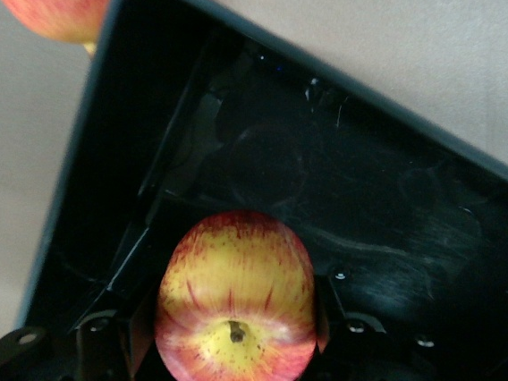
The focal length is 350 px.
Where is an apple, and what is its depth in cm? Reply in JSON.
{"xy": [235, 287], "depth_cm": 13.2}
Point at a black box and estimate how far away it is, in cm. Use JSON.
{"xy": [372, 193], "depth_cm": 22.3}
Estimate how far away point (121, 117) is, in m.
0.146
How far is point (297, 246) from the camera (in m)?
0.158
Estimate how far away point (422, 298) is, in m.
0.249
